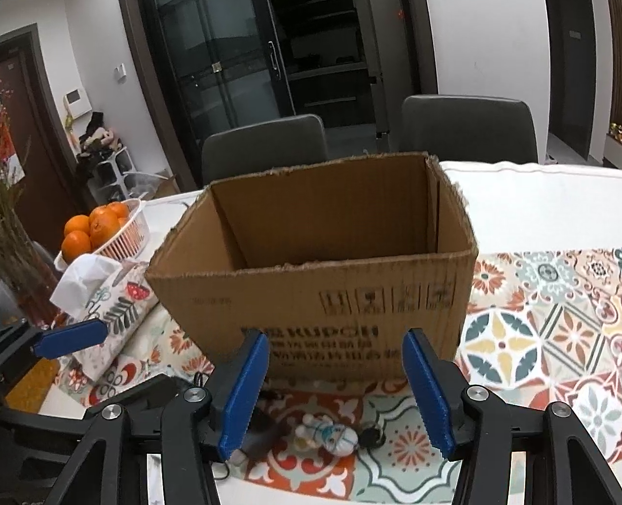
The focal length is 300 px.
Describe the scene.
An open cardboard box sits on a dining table with a colourful patterned covering, with a basket of orange fruit to its left. Black gripper fingers with blue pads reach in from the bottom of the view. Behind the table are two grey chairs and a dark-framed glass door.
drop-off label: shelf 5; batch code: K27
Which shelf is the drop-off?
The drop-off is shelf 5.
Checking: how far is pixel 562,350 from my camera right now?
20.9 cm.
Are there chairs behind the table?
Yes, there are two grey chairs behind the table.
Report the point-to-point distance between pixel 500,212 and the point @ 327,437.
40.3 cm.
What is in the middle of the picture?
An open cardboard box
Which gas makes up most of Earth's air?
Nitrogen
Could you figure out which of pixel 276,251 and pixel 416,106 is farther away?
Pixel 416,106.
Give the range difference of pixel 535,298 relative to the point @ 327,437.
6.8 cm.
